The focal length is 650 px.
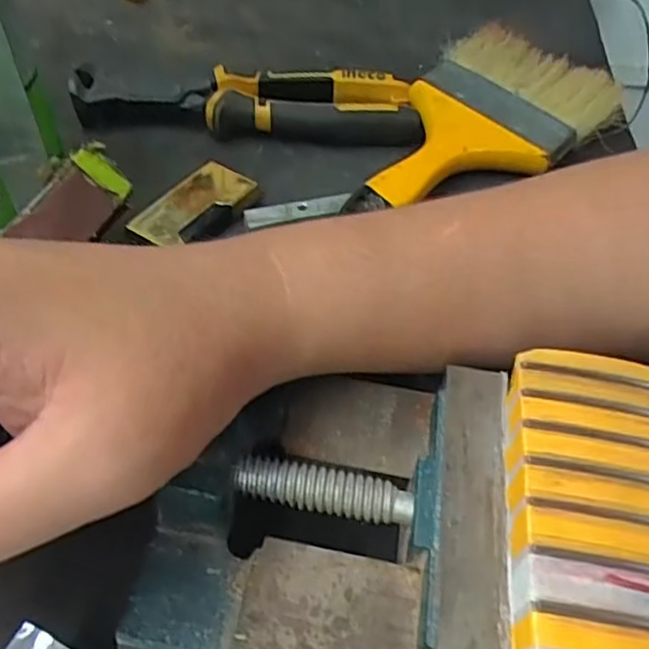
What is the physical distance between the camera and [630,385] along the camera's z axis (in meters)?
0.207

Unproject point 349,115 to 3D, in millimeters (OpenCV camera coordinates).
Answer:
(15, -124, 387)

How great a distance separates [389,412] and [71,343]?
122 millimetres

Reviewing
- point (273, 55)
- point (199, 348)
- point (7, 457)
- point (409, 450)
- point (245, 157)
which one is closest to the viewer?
point (7, 457)

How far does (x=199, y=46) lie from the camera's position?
0.478m

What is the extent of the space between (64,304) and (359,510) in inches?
4.17

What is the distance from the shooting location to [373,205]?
0.334 metres

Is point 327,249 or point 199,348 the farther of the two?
point 327,249

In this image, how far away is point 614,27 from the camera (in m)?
0.856

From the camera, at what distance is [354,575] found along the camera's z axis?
200mm

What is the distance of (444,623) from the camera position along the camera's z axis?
6.85 inches

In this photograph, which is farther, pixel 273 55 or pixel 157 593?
pixel 273 55

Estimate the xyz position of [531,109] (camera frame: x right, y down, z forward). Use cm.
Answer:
(12.4, -12.9, 39.3)

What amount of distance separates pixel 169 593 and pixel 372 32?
17.06 inches

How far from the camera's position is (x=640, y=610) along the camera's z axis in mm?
163

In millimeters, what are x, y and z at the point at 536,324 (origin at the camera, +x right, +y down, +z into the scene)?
(78, 0, 241)

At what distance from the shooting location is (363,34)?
0.500 metres

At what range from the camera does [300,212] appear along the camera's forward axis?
0.349 metres

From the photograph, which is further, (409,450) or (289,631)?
(409,450)

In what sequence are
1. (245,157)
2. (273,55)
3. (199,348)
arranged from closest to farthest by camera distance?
(199,348)
(245,157)
(273,55)

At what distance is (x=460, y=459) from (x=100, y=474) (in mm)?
110

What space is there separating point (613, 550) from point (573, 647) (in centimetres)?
2.9

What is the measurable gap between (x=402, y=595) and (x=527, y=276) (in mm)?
117
